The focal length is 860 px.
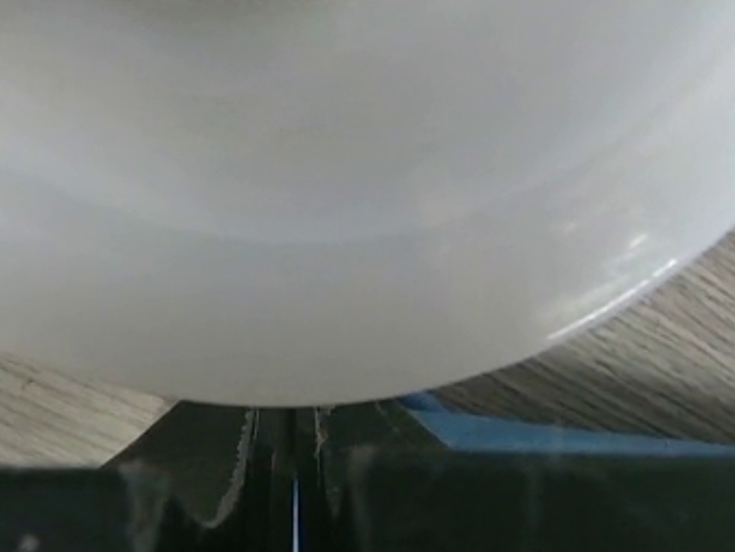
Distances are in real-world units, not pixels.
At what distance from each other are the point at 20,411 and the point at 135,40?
0.392ft

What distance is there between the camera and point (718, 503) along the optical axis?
3.5 cm

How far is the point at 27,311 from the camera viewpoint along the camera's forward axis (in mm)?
48

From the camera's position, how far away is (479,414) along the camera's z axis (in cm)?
18.3

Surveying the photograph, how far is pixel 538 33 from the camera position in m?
0.059

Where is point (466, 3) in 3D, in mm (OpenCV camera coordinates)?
(8, -21, 65)

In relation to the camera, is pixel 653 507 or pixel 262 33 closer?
pixel 653 507

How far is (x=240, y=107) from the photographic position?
6.0 cm

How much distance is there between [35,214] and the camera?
48 millimetres

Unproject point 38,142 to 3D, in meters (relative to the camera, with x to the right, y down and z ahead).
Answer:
(-0.019, -0.008, 0.048)

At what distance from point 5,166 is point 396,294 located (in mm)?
24

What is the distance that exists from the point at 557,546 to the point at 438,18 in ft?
0.145

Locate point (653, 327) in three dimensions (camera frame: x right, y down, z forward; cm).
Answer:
(6.0, 1.0, 18.4)

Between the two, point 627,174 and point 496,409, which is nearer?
point 627,174

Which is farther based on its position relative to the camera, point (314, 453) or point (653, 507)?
point (314, 453)

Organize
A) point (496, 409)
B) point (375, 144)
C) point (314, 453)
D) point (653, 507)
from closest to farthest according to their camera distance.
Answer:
1. point (653, 507)
2. point (375, 144)
3. point (314, 453)
4. point (496, 409)

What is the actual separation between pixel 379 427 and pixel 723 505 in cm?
5.8

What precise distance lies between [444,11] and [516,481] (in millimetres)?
42

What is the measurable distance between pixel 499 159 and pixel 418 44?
15mm

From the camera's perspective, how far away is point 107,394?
16.3 cm

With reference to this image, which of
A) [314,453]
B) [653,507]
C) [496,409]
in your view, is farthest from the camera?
[496,409]

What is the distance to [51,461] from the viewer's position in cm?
16.6

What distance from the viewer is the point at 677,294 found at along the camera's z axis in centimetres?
18.3
